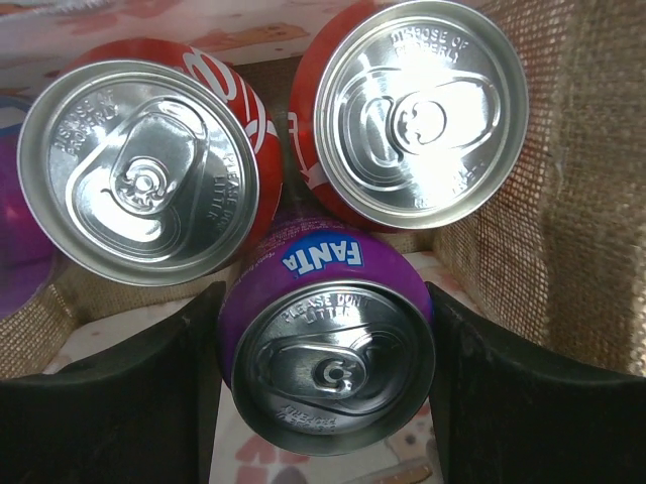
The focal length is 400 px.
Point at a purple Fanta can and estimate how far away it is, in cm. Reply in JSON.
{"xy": [27, 254], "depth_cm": 10.3}
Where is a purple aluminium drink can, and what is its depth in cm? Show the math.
Location: (326, 352)
Edge pixels: (266, 439), (390, 247)
Span in the image = sqrt((390 - 266)^2 + (439 - 247)^2) = 229 px
Real span ≈ 6.2 cm
Depth = focal length * real span / span in the image = 400 * 6.2 / 229 = 10.8 cm
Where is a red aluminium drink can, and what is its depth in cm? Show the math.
Location: (151, 163)
Edge pixels: (80, 58), (222, 267)
Span in the image = sqrt((222 - 80)^2 + (267 - 58)^2) = 253 px
Real span ≈ 5.7 cm
Depth = focal length * real span / span in the image = 400 * 5.7 / 253 = 9.0 cm
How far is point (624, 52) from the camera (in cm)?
7.3
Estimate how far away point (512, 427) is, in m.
0.07
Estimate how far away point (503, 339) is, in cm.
9.0
